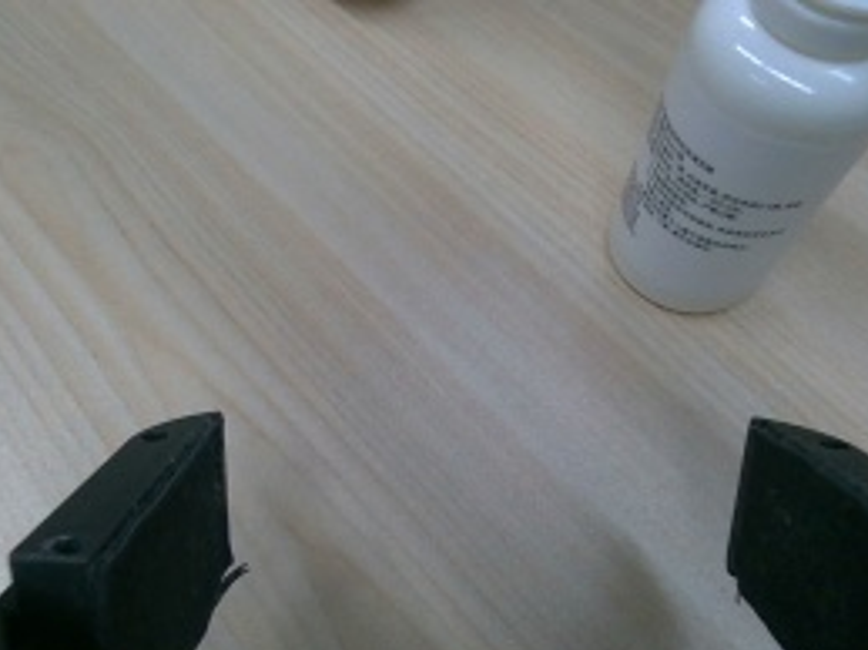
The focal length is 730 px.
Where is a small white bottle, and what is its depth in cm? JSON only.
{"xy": [792, 78], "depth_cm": 9.2}
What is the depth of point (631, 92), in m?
0.16
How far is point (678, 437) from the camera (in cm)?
12.7
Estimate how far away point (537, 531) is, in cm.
12.0
